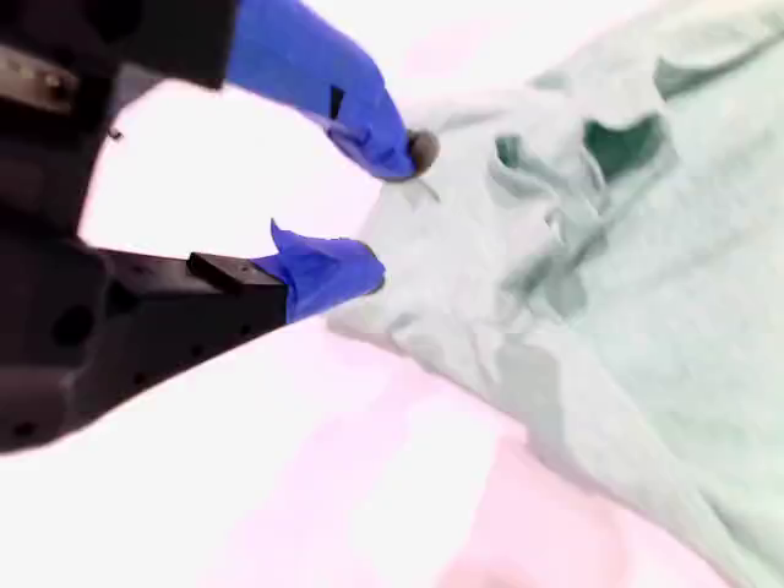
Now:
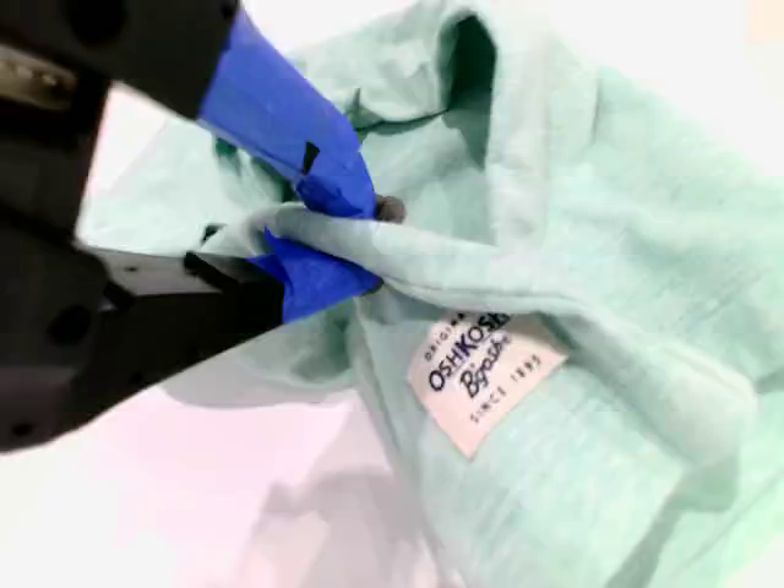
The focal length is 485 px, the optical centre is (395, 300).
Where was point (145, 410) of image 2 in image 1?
[447, 506]
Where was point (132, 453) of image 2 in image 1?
[455, 563]
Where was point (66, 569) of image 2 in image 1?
out of view
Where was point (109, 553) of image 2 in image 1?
out of view
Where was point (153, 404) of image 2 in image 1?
[458, 497]
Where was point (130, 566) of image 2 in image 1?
out of view
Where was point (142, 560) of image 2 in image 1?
out of view
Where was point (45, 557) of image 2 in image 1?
out of view
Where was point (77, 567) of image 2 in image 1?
out of view
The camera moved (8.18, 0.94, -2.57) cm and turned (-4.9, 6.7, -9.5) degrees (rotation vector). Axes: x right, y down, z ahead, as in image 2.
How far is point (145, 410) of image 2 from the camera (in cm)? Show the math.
Match in image 1: (447, 506)
Lens distortion: small
Corrected for the turn = (447, 506) rotated by (4.9, -6.7, 9.5) degrees = (359, 459)
Parallax in x = 359 - 145 = 214 px
Pixels from centre = 359 - 395 = -36 px
Depth = (focal length * move right - pixels from centre * move ahead) / parallax = (485 * 8.18 - (-36) * (-2.57)) / 214 = (3967.3 - 92.52) / 214 = 3874.78 / 214 = 18.1 cm
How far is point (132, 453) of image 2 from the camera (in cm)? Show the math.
Match in image 1: (455, 563)
Lens distortion: small
Corrected for the turn = (455, 563) rotated by (4.9, -6.7, 9.5) degrees = (358, 513)
Parallax in x = 358 - 132 = 226 px
Pixels from centre = 358 - 395 = -37 px
Depth = (focal length * move right - pixels from centre * move ahead) / parallax = (485 * 8.18 - (-37) * (-2.57)) / 226 = (3967.3 - 95.09) / 226 = 3872.21 / 226 = 17.1 cm
